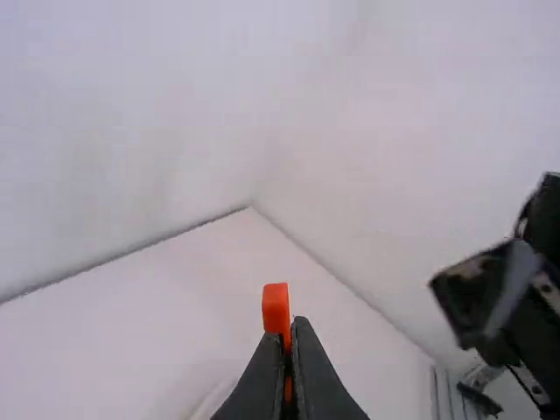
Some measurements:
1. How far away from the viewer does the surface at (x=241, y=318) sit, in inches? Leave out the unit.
25.7
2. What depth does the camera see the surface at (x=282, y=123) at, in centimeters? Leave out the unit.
86.0
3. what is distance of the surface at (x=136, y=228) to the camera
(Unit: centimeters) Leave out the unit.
60.8
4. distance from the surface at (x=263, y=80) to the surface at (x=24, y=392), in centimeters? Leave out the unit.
58.1
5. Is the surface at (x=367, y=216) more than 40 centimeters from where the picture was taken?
Yep.
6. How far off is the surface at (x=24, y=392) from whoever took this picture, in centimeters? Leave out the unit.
36.8
